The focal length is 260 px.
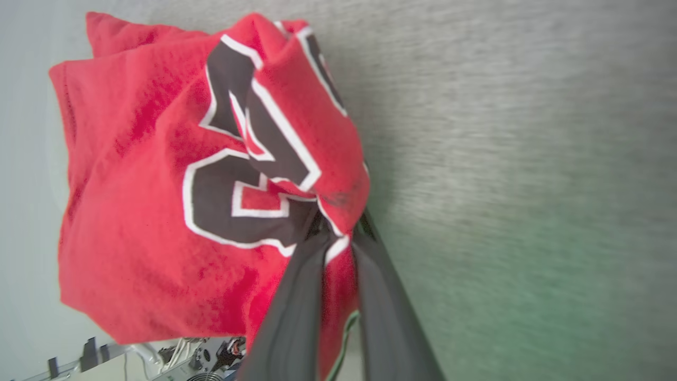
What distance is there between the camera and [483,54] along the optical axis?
0.242ft

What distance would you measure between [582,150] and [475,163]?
2.6cm

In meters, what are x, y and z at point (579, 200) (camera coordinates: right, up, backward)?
(0.066, -0.004, -0.067)

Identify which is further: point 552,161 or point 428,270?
point 428,270

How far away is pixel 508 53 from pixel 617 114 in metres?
0.03

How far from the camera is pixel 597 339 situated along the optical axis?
0.07 meters

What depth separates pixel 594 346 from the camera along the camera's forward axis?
0.227ft

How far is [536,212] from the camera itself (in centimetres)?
7.2

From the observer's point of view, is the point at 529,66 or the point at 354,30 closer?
the point at 529,66

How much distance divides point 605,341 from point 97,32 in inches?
10.99

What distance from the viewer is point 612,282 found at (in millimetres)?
66

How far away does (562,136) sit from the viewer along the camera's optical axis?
0.220ft

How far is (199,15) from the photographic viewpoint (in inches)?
5.43

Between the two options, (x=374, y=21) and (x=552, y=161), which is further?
(x=374, y=21)

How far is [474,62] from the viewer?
0.07m

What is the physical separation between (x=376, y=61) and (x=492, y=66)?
3.6cm

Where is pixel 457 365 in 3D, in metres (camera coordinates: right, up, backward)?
(0.044, -0.065, -0.090)

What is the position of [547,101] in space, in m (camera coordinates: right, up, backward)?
(0.057, 0.023, -0.068)

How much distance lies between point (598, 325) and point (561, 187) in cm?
4.1

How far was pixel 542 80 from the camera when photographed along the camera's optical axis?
0.07 metres
